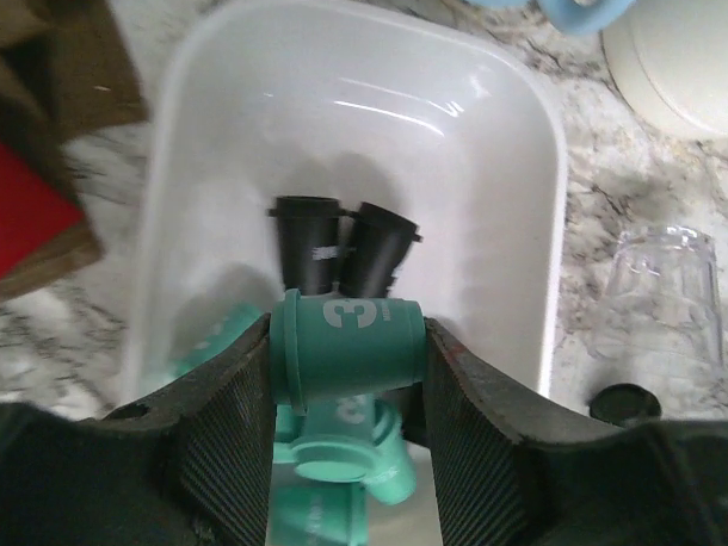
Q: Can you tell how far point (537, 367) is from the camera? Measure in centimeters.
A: The depth is 19.6 cm.
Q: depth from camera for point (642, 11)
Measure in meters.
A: 0.250 m from the camera.
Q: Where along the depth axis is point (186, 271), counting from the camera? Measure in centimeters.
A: Roughly 20.9 cm.
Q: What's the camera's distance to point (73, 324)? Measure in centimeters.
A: The camera is 20.6 cm from point (73, 324).
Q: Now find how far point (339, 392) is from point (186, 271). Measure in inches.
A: 4.4 in or so.
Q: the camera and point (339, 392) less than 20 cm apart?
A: yes
